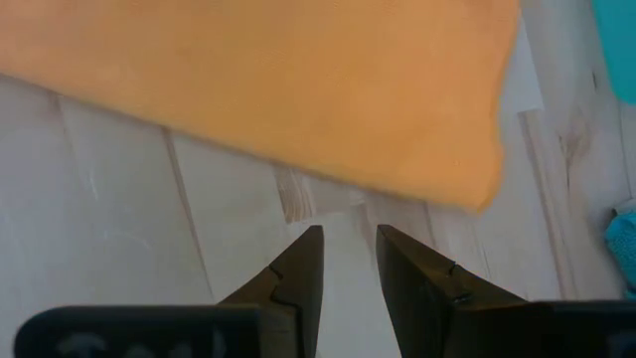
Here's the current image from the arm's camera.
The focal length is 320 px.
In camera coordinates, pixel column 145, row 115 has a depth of 15.1 cm.
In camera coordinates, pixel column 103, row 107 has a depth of 14.9 cm.
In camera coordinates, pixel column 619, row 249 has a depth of 19.9 cm.
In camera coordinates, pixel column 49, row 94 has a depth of 14.4 cm.
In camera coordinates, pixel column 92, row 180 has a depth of 14.7 cm.
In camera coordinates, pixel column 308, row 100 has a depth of 16.7 cm.
